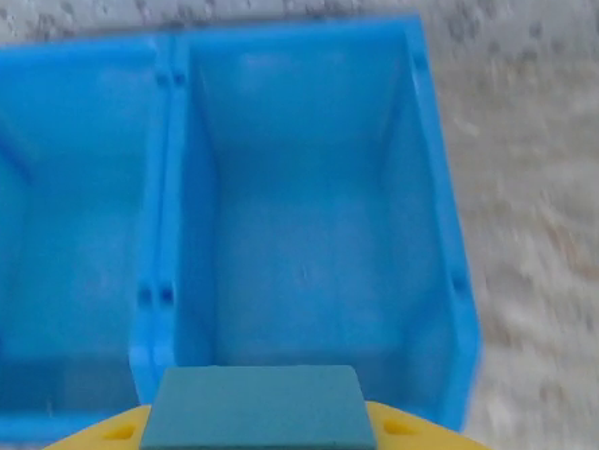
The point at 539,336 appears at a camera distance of 36 cm.
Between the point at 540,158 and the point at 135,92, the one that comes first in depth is the point at 135,92.
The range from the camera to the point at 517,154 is 42 cm.
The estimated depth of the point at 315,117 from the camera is 39 cm.
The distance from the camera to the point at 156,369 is 24 cm.
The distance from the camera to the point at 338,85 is 36 cm.
